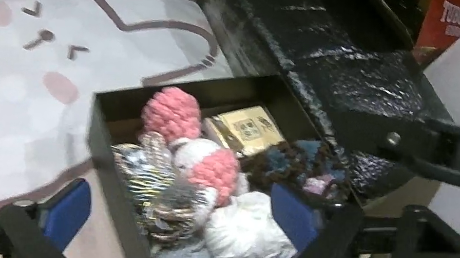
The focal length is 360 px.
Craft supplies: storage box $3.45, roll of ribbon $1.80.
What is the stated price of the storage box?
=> The stated price of the storage box is $3.45.
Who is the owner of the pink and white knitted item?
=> The photo does not show who owns it, so I cannot tell.
How far away does the object seen at 172,111 sit from the point where this was shot? Answer in cm.
=> about 29.9 cm
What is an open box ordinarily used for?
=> It is ordinarily used for holding and storing items.
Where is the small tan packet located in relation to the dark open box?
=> Inside the dark open box.
how wide the object seen at 172,111 is? Answer in cm.
=> about 5.1 cm
